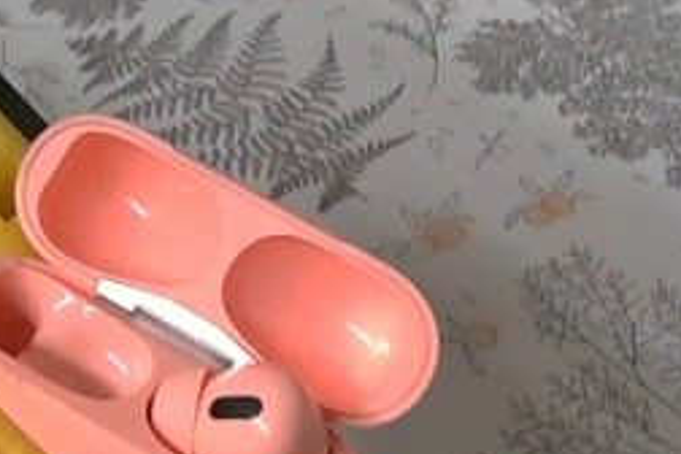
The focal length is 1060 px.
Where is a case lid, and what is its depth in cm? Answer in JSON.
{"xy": [114, 206], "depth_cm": 14.3}
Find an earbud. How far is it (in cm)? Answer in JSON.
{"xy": [247, 425], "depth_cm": 12.1}
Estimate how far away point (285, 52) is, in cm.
41.6
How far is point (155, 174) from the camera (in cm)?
13.9
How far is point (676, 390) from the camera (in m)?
0.281
